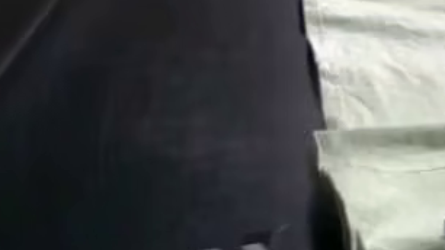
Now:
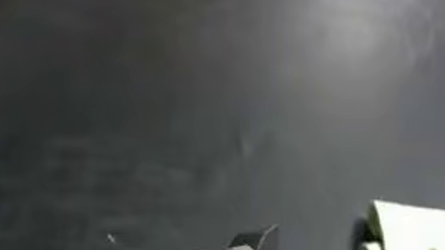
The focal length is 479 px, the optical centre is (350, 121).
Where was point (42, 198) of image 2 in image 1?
[135, 67]
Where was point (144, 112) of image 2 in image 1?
[187, 24]
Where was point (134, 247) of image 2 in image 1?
[189, 84]
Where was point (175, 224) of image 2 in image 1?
[212, 73]
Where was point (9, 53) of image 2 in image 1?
[99, 3]
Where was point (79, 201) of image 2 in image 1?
[155, 67]
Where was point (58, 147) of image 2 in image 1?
[138, 44]
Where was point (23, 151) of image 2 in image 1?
[119, 48]
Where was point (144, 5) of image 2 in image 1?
out of view
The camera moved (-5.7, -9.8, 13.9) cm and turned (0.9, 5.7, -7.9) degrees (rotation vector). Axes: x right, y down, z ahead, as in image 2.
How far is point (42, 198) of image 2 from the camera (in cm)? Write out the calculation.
Same point in image 1: (135, 67)
Lens distortion: small
With the camera's turn undone = (135, 67) rotated by (-0.9, -5.7, 7.9) degrees = (85, 38)
Shift in y = 38 - 198 = -160 px
Pixels from centre = 38 - 121 = -83 px
Depth = (focal length * move down - pixels from centre * move ahead) / shift = (479 * (-9.8) - (-83) * 13.9) / (-160) = (-4694.2 - (-1153.7)) / (-160) = -3540.5 / (-160) = 22.1 cm
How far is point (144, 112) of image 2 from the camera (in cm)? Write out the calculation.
Same point in image 1: (187, 24)
Lens distortion: small
With the camera's turn undone = (187, 24) rotated by (-0.9, -5.7, 7.9) degrees = (148, 3)
Shift in y = 3 - 112 = -109 px
Pixels from centre = 3 - 121 = -118 px
Depth = (focal length * move down - pixels from centre * move ahead) / shift = (479 * (-9.8) - (-118) * 13.9) / (-109) = (-4694.2 - (-1640.2)) / (-109) = -3054 / (-109) = 28.0 cm
